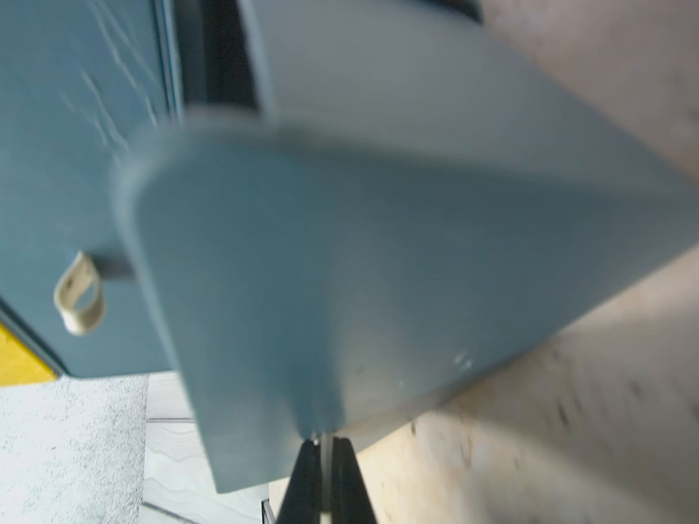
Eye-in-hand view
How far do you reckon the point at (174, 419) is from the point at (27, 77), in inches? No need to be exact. approximately 25 in
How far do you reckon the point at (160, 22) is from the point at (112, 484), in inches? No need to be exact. approximately 27 in
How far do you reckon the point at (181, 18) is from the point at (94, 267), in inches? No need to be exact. approximately 3 in
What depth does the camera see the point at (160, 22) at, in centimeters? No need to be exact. approximately 6 cm
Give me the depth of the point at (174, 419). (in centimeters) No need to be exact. approximately 53 cm
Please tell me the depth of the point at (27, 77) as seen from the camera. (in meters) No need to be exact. approximately 0.06 m
